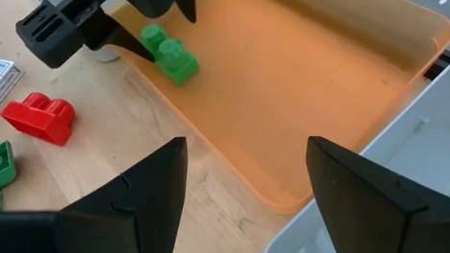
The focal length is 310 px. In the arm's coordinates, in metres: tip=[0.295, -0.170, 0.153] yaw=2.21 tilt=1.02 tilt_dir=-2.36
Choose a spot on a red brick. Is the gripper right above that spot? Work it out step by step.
Red brick: at (38, 116)
Spot straight below the gripper: (277, 238)
Offset right in the image ~ -0.208 m
Offset up in the image ~ 0.107 m
Image right, in the arm's axes = (cos(yaw), sin(yaw)) = (cos(2.21), sin(2.21)) = (-0.597, 0.803)
Image up, in the arm's axes = (-sin(yaw), cos(yaw)) = (-0.803, -0.597)
Move = offset right * image right + offset up * image up = -0.208 * (-0.597, 0.803) + 0.107 * (-0.803, -0.597) = (0.038, -0.231) m
Target = tip + move = (0.295, -0.170) + (0.038, -0.231) = (0.333, -0.401) m
Distance to move = sqrt(0.038**2 + (-0.231)**2) = 0.234 m
Lined up (within 0.02 m)? 0.234 >= 0.02, so no
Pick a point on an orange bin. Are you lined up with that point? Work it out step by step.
Orange bin: at (311, 47)
Spot straight below the gripper: (277, 238)
Offset right in the image ~ 0.054 m
Offset up in the image ~ 0.170 m
Image right, in the arm's axes = (cos(yaw), sin(yaw)) = (cos(2.21), sin(2.21)) = (-0.597, 0.803)
Image up, in the arm's axes = (-sin(yaw), cos(yaw)) = (-0.803, -0.597)
Move = offset right * image right + offset up * image up = 0.054 * (-0.597, 0.803) + 0.170 * (-0.803, -0.597) = (-0.169, -0.058) m
Target = tip + move = (0.295, -0.170) + (-0.169, -0.058) = (0.126, -0.228) m
Distance to move = sqrt((-0.169)**2 + (-0.058)**2) = 0.179 m
Lined up (within 0.02 m)? 0.179 >= 0.02, so no
